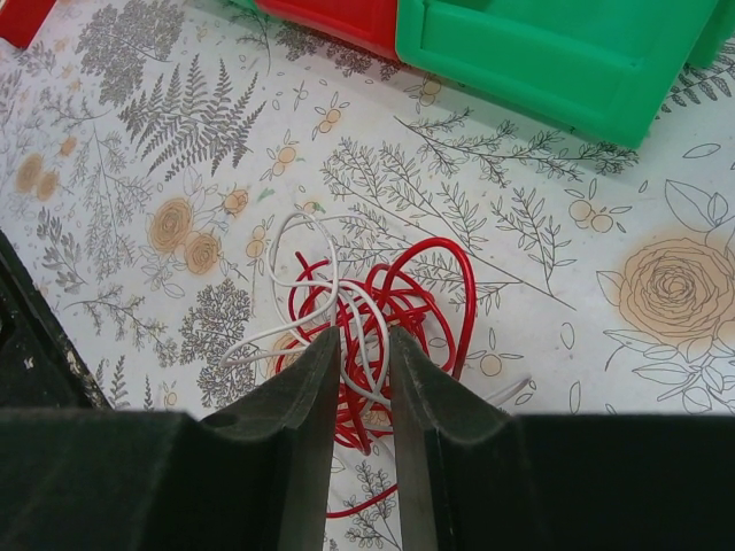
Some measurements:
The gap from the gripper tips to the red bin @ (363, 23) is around 16.7 centimetres.
